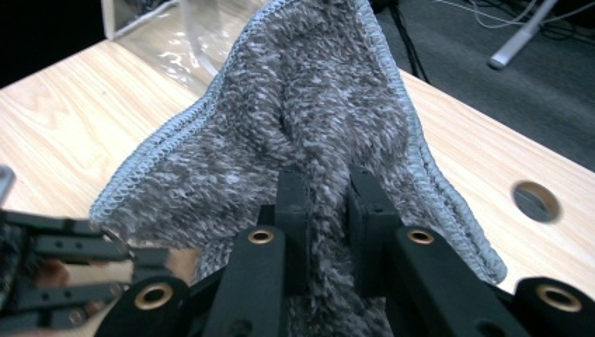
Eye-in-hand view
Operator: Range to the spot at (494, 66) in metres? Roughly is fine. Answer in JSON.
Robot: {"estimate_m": 1.44}
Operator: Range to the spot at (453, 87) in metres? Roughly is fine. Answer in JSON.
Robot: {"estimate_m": 1.35}
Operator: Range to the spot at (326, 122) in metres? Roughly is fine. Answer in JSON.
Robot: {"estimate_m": 0.12}
